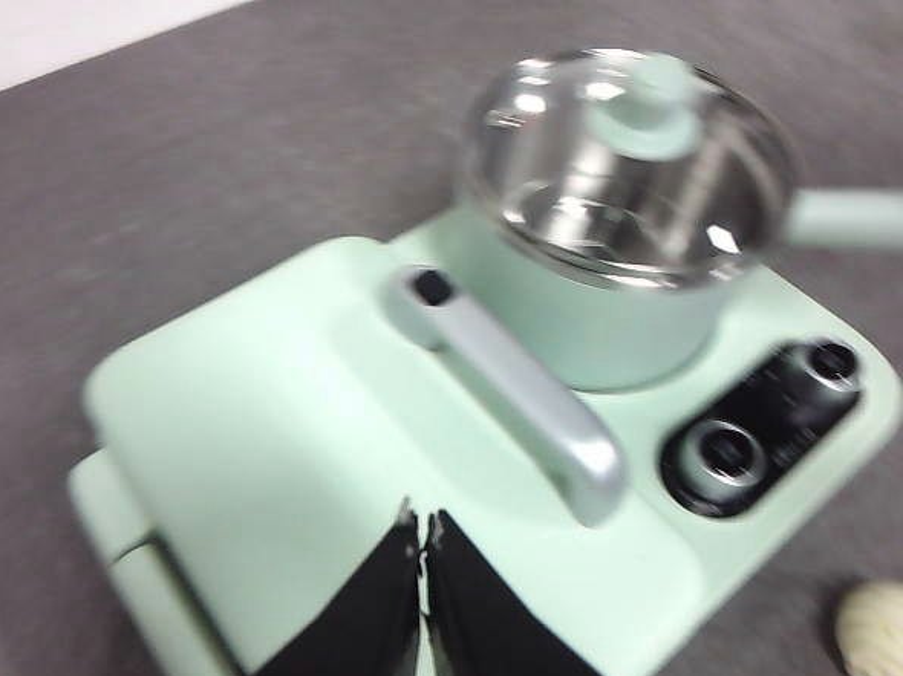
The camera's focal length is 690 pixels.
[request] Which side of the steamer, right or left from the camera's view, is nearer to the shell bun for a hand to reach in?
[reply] right
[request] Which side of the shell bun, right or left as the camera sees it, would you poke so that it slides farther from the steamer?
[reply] left
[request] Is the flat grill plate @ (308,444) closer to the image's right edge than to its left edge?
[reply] no
